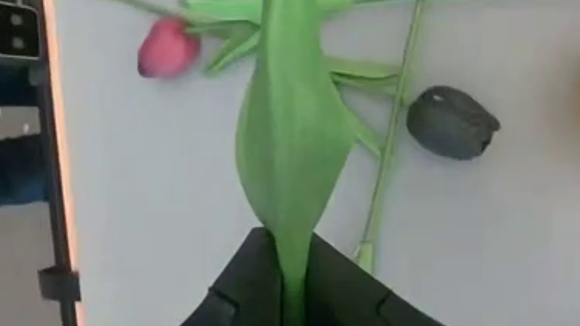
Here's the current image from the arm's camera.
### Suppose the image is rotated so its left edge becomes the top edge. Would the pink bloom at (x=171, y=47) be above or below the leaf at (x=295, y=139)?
above

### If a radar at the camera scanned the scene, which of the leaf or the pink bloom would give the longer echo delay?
the pink bloom

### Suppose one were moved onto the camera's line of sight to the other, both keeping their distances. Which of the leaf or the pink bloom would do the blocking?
the leaf

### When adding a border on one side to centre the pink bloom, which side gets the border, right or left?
left

